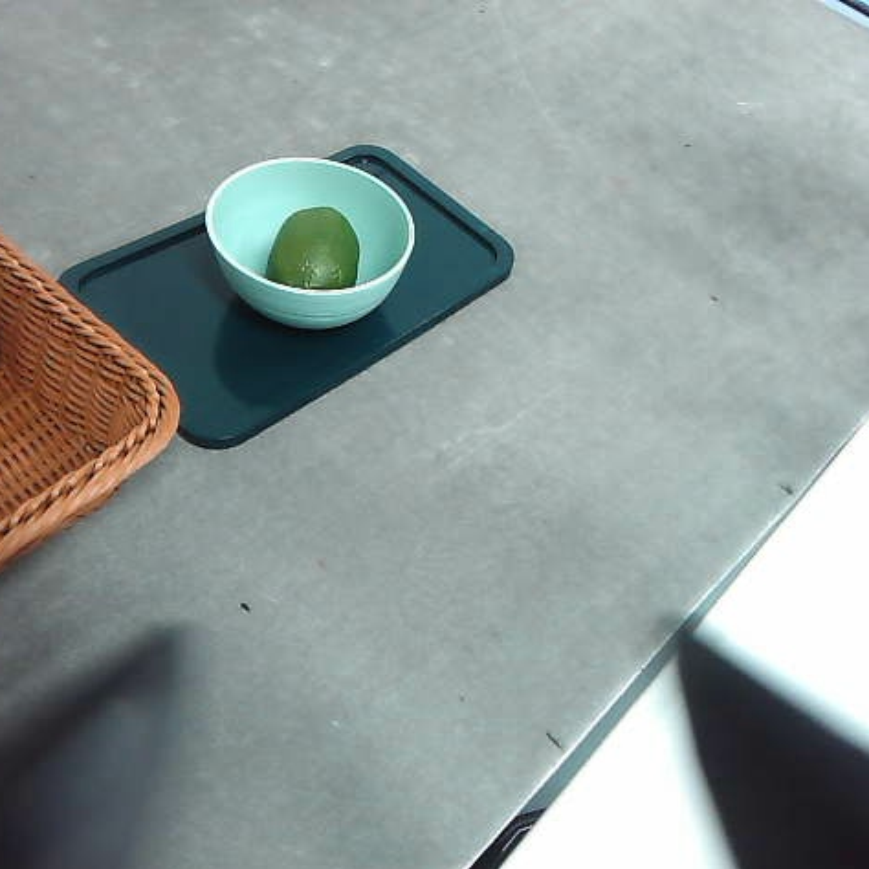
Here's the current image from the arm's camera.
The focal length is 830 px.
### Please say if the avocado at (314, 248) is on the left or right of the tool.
left

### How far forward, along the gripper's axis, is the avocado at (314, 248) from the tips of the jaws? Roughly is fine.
41 centimetres

